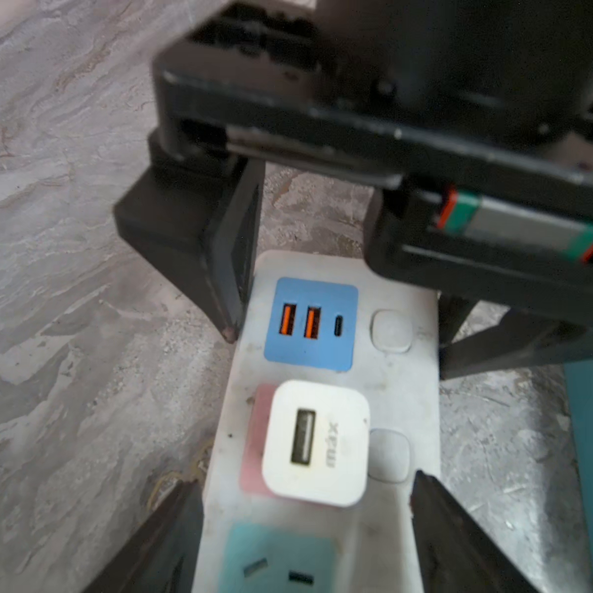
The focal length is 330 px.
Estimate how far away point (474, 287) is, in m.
0.07
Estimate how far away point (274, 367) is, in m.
0.12
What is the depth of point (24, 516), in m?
0.14
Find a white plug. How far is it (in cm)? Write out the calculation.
Pixel: (319, 421)
Edges: (267, 434), (367, 451)
Size in the image = √((367 − 267)² + (451 − 434)²) = 101 px
True size ≈ 2.7 cm
Distance from the camera = focal length × true size / size in the image = 330 × 2.7 / 101 = 8.8 cm
